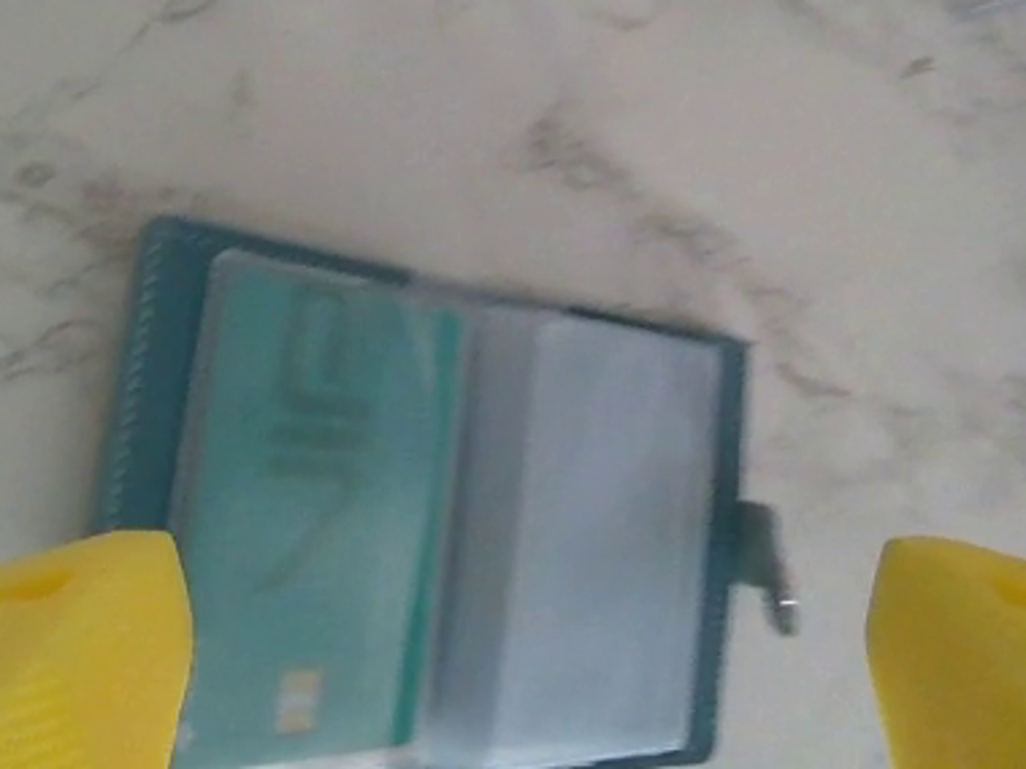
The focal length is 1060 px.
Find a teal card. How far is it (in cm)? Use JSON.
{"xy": [326, 385], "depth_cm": 19.5}
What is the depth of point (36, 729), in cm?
6.8
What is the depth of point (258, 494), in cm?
18.6
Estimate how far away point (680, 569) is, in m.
0.25
